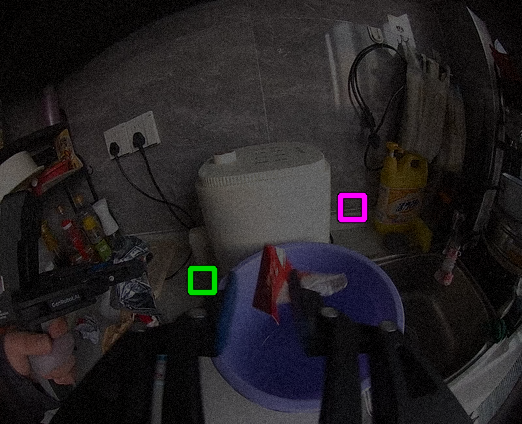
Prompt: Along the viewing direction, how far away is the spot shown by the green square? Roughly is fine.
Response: Looks like 434 mm.

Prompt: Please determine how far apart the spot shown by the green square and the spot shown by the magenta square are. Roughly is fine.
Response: Close to 422 mm.

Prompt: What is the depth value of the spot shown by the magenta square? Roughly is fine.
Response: 499 mm from the camera.

